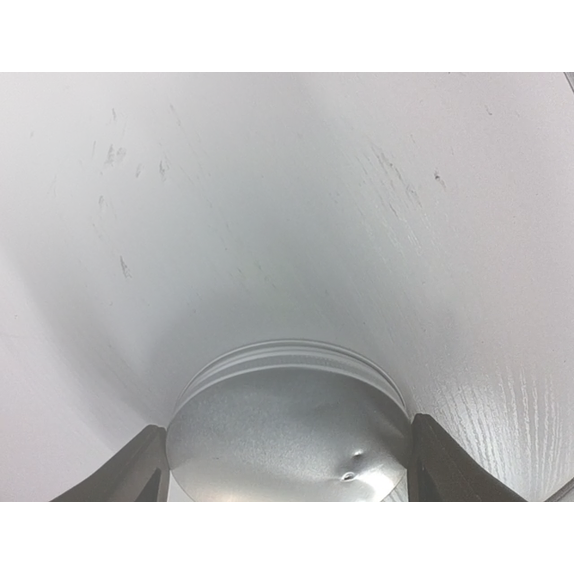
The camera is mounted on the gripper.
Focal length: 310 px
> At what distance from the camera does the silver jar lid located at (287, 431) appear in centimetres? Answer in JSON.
{"estimate_cm": 8.2}
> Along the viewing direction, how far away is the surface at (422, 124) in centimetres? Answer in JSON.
{"estimate_cm": 7.1}
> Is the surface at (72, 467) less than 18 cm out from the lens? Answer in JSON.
{"estimate": true}
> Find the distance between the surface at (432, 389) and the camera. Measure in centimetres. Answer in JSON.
{"estimate_cm": 9.3}
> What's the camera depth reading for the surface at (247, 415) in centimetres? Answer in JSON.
{"estimate_cm": 8.1}
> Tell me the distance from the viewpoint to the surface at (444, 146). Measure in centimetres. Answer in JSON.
{"estimate_cm": 7.2}
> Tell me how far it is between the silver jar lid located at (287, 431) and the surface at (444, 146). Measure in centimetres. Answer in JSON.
{"estimate_cm": 9.3}
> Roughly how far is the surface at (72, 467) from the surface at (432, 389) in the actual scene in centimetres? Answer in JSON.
{"estimate_cm": 16.2}
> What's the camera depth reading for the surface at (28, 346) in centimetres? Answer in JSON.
{"estimate_cm": 9.0}
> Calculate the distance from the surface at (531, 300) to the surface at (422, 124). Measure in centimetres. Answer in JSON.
{"estimate_cm": 7.1}
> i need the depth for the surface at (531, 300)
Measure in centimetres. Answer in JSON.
{"estimate_cm": 8.4}
